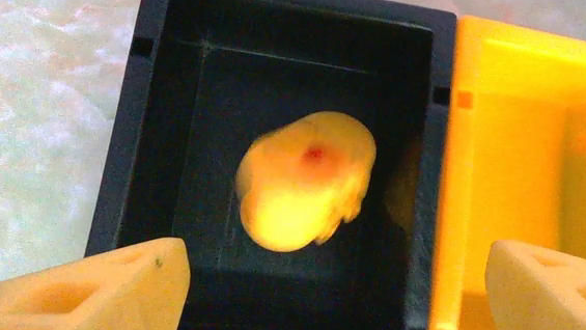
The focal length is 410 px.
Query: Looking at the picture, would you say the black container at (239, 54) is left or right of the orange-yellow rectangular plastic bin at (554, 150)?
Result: left
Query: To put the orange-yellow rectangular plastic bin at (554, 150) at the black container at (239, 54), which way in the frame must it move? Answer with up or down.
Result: up
